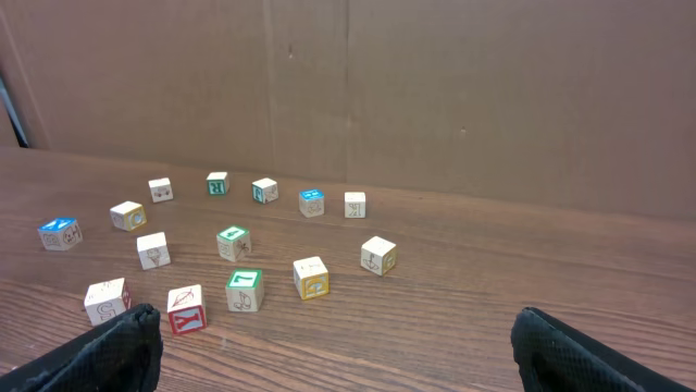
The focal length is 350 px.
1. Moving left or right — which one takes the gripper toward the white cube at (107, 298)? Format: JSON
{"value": "left"}
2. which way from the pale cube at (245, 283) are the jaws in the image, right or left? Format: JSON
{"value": "right"}
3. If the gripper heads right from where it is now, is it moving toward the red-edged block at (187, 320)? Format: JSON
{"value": false}
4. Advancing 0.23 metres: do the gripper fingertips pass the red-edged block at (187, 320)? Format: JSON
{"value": true}
